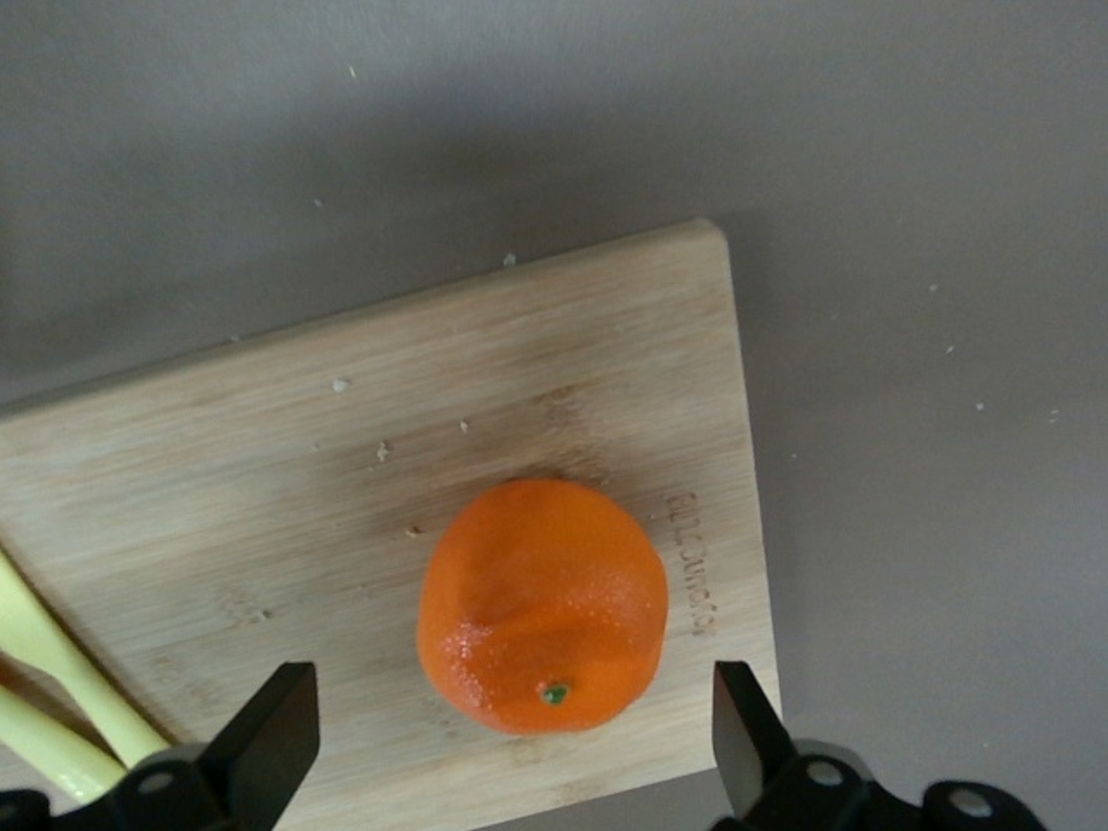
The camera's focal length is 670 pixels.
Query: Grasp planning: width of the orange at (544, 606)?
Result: Approximately 7.0 centimeters.
